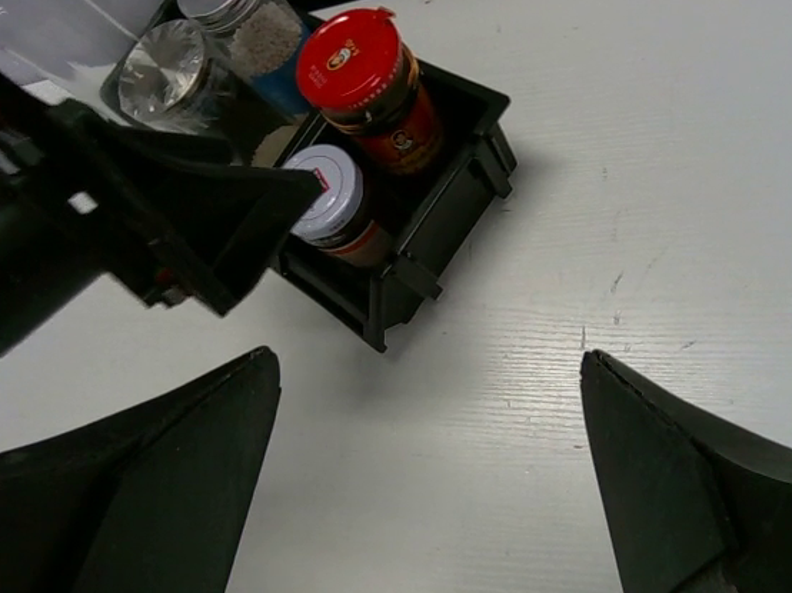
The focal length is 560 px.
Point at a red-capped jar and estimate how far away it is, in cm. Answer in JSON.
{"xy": [359, 76], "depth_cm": 31.0}
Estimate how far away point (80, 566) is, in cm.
7.0
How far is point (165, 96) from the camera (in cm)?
33.5
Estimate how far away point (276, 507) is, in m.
0.404
